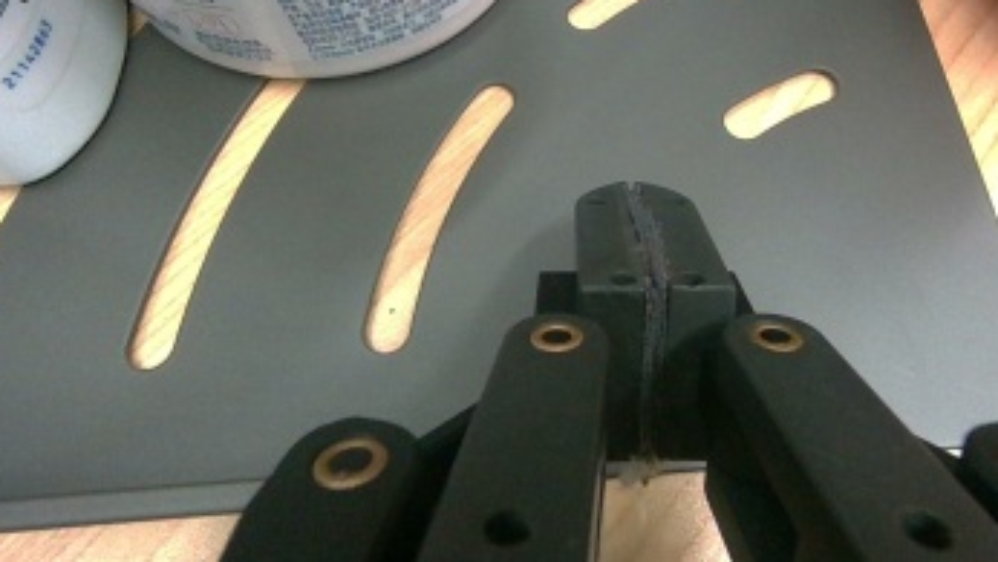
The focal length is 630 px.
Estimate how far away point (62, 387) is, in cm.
10.3
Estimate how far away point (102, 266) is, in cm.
11.1
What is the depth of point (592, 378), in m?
0.063
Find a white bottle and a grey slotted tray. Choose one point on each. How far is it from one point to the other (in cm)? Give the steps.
White bottle: pixel (41, 10), depth ≈ 10.7 cm
Grey slotted tray: pixel (843, 206), depth ≈ 11.5 cm
Gap across the image ≈ 14.5 cm
Depth gap = 11.5 - 10.7 = 0.8 cm
Distance = sqrt(gap across the image^2 + depth gap^2) = sqrt(14.5^2 + 0.8^2) = 14.5 cm
